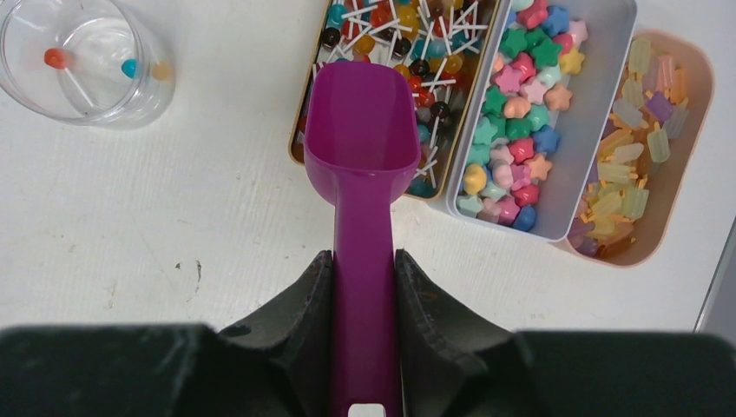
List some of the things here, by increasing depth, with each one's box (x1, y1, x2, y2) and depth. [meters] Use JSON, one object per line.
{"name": "clear glass cup", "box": [0, 0, 174, 129], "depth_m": 0.272}
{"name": "gray plastic container", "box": [433, 0, 637, 242], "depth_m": 0.288}
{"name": "colorful star bead", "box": [530, 38, 562, 70], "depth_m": 0.296}
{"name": "miniature popsicle", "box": [628, 38, 652, 76], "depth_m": 0.298}
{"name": "miniature popsicle", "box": [621, 78, 645, 109], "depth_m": 0.308}
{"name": "miniature popsicle", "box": [613, 99, 644, 129], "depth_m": 0.308}
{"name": "colorful star bead", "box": [559, 47, 586, 75], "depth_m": 0.311}
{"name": "miniature popsicle", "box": [597, 129, 634, 158], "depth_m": 0.311}
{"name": "miniature popsicle", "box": [612, 143, 644, 164], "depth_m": 0.313}
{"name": "miniature popsicle", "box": [598, 162, 632, 184], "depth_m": 0.315}
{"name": "miniature popsicle", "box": [591, 193, 622, 218], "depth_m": 0.318}
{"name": "colorful star bead", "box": [524, 154, 553, 181], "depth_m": 0.318}
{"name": "miniature popsicle", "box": [585, 217, 615, 241], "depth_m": 0.320}
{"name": "miniature popsicle", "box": [662, 98, 689, 139], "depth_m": 0.320}
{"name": "miniature popsicle", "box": [647, 126, 670, 163], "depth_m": 0.321}
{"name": "brown plastic container", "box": [555, 30, 714, 268], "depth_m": 0.324}
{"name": "miniature popsicle", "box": [621, 186, 649, 220], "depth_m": 0.325}

